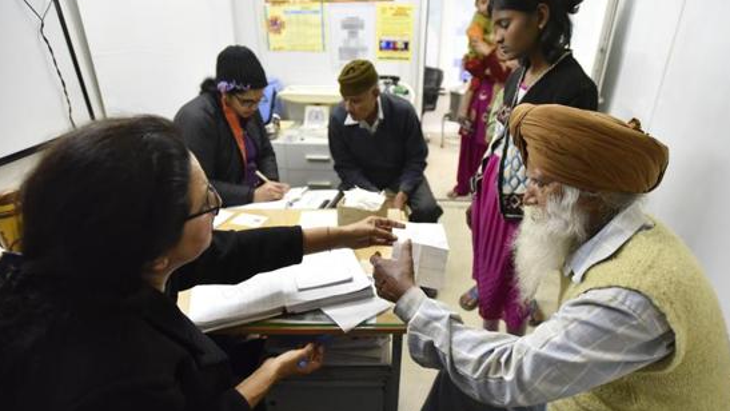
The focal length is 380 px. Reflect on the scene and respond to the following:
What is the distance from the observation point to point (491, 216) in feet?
5.05

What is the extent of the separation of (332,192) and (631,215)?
1.38m

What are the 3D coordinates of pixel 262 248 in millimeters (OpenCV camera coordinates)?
(-306, 129, 1158)

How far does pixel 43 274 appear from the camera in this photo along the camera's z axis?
1.95 feet

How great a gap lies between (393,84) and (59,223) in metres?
2.64

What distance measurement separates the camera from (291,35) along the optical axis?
3.00 metres

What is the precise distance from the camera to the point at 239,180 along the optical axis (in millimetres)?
2154

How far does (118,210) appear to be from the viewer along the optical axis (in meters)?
0.57

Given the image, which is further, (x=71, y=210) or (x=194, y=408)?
(x=194, y=408)

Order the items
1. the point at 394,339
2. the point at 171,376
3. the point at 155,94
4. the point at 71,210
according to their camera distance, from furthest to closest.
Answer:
the point at 155,94 → the point at 394,339 → the point at 171,376 → the point at 71,210

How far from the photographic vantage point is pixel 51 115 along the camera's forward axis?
155 centimetres

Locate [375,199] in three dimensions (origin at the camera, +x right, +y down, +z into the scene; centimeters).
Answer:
(4, -2, 140)

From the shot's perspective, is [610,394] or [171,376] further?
[610,394]

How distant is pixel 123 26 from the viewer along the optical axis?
1.87m

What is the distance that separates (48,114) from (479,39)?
2.54 m

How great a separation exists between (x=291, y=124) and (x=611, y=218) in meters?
2.67

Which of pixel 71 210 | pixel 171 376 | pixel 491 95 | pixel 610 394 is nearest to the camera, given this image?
pixel 71 210

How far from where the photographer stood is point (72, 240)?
0.57 m

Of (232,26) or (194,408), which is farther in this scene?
(232,26)

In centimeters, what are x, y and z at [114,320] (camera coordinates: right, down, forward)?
(-42, 19, 65)

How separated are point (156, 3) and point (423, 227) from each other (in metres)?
1.96

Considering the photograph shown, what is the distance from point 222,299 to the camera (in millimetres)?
1101

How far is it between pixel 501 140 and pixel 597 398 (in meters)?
0.94
